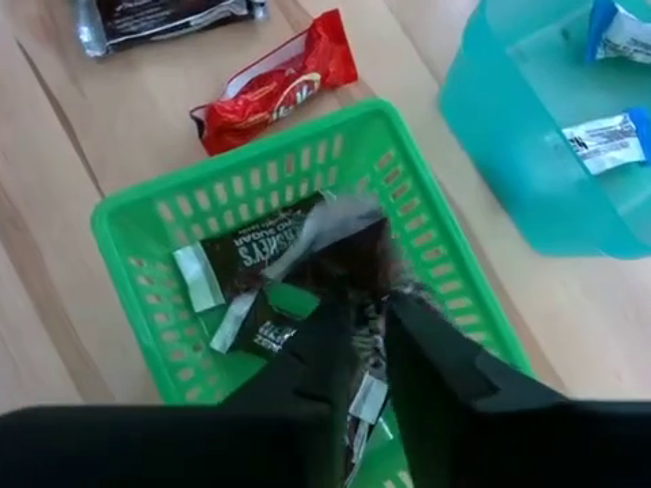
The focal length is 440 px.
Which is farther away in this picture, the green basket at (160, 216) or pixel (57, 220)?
pixel (57, 220)

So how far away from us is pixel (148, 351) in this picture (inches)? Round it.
5 inches

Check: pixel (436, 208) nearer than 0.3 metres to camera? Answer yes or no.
yes

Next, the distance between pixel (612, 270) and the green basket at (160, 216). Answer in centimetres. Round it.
22 centimetres

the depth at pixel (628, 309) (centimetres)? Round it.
23 centimetres

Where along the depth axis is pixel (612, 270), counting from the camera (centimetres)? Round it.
23 centimetres

